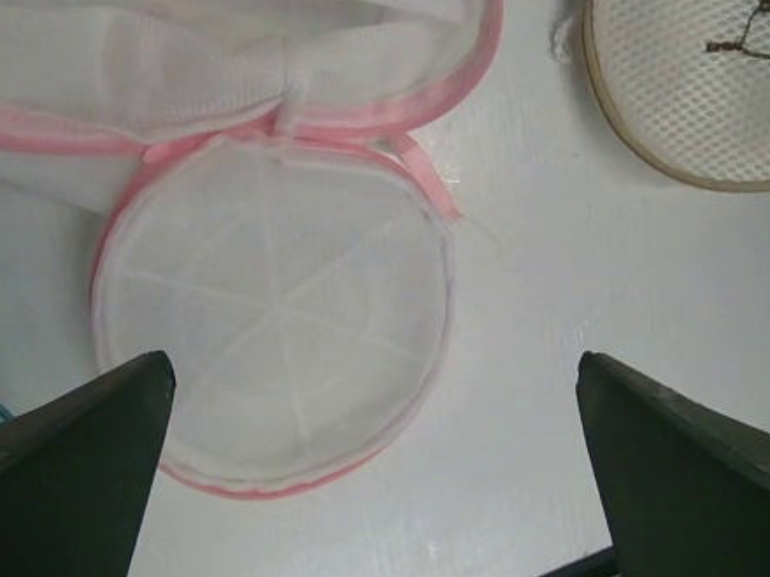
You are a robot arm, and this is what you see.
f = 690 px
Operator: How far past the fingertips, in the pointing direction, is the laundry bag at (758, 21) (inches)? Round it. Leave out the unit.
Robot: 8
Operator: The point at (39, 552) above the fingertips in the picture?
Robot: no
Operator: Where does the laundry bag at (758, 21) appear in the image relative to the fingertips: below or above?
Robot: above
